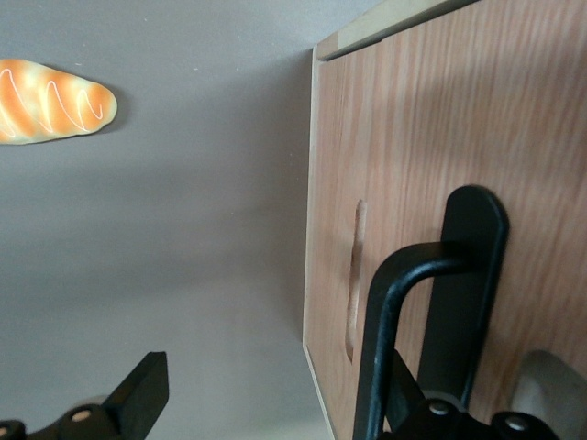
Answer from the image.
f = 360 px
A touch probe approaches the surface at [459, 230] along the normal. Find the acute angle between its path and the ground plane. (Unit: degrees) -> about 1°
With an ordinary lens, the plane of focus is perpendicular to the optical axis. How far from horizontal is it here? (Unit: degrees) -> about 21°
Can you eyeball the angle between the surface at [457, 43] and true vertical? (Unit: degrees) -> about 0°
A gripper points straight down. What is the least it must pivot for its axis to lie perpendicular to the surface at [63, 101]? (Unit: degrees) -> about 13°
